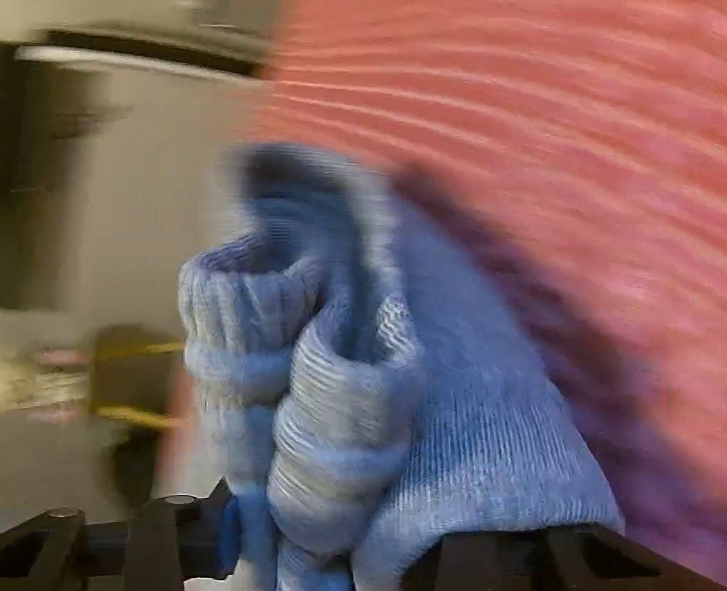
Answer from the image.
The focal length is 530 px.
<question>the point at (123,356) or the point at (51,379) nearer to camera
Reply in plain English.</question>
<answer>Between the point at (51,379) and the point at (123,356), the nearer to the camera turns out to be the point at (51,379).</answer>
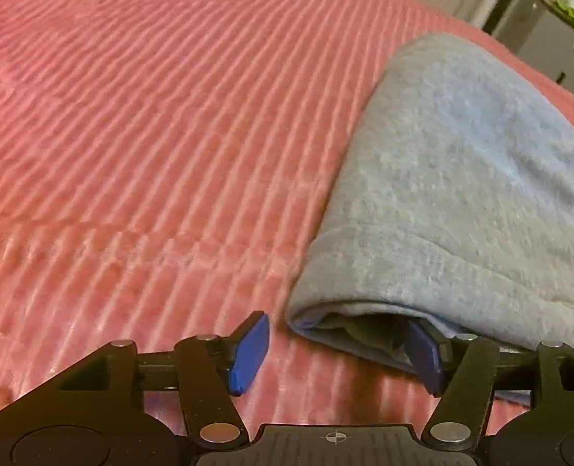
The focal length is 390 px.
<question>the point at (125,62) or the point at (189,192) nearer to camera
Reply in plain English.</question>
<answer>Between the point at (189,192) and the point at (125,62), the nearer to the camera turns out to be the point at (189,192).</answer>
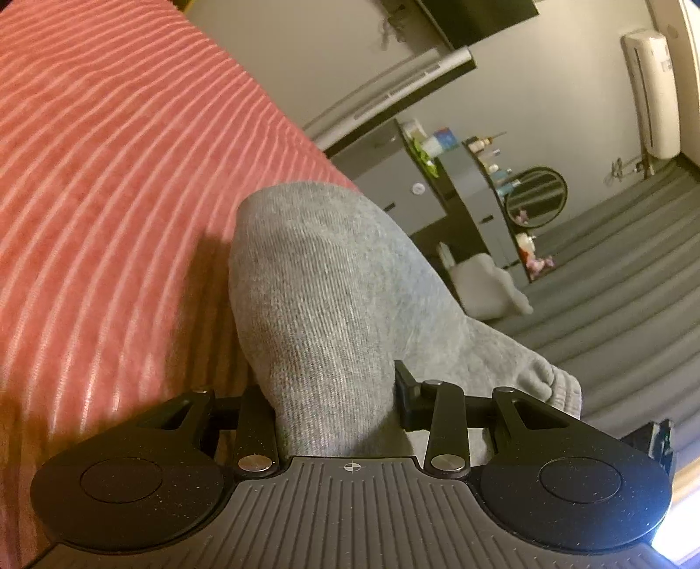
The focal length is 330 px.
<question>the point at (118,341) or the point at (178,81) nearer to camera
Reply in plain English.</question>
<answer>Between the point at (178,81) and the point at (118,341), the nearer to the camera turns out to be the point at (118,341).</answer>
